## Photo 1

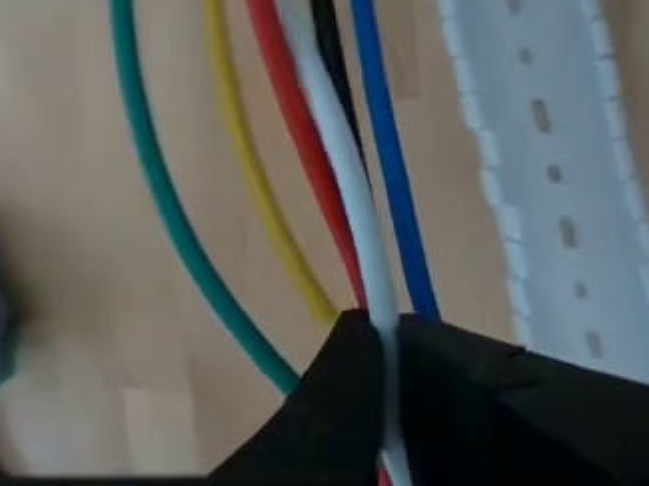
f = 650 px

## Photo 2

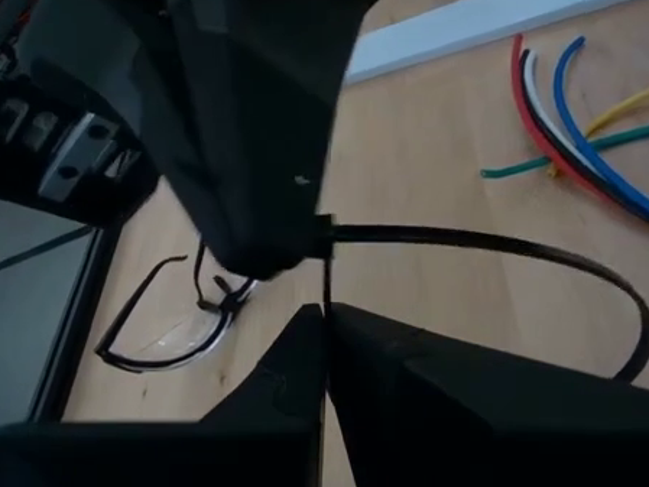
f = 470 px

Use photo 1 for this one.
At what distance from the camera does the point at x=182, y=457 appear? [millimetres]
361 mm.
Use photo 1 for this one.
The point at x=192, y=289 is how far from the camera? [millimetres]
337 mm.
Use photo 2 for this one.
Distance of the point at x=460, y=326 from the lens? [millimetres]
249 mm.
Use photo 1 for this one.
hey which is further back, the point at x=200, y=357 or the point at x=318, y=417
The point at x=200, y=357.
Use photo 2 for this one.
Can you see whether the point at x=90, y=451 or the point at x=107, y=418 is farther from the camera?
The point at x=107, y=418.
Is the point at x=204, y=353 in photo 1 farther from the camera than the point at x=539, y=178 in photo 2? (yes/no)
Yes.
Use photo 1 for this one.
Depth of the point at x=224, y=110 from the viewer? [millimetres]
311 mm.
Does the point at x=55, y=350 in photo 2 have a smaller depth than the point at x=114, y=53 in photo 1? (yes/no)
No.
